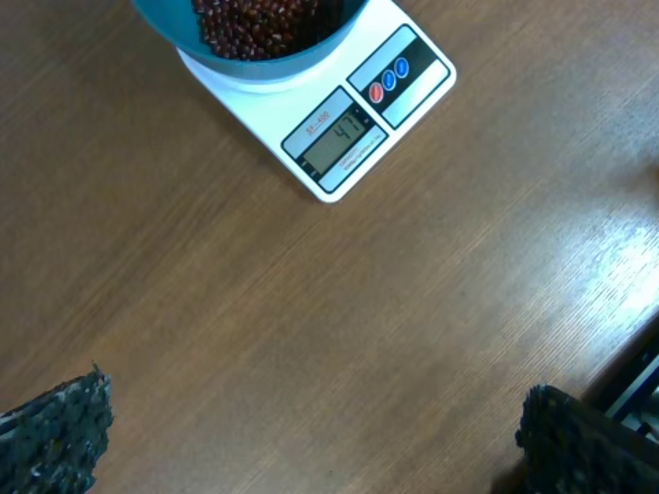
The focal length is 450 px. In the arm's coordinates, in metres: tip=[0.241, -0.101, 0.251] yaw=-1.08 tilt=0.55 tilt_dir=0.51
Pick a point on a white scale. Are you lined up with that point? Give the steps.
White scale: pixel (330, 117)
Spot straight below the gripper: (325, 321)
Error right in the picture: about 0.003 m
Error up in the picture: about 0.160 m
Picture right, in the arm's axes = (cos(yaw), sin(yaw)) = (cos(-1.08), sin(-1.08)) = (0.471, -0.882)
Picture up, in the arm's axes = (-sin(yaw), cos(yaw)) = (0.882, 0.471)
Move = error right * picture right + error up * picture up = 0.003 * (0.471, -0.882) + 0.160 * (0.882, 0.471) = (0.143, 0.073) m
Target = tip + move = (0.241, -0.101) + (0.143, 0.073) = (0.384, -0.028) m
Length of the move = sqrt(0.143^2 + 0.073^2) = 0.161 m
Lined up (within 0.02 m)? 0.161 >= 0.02, so no
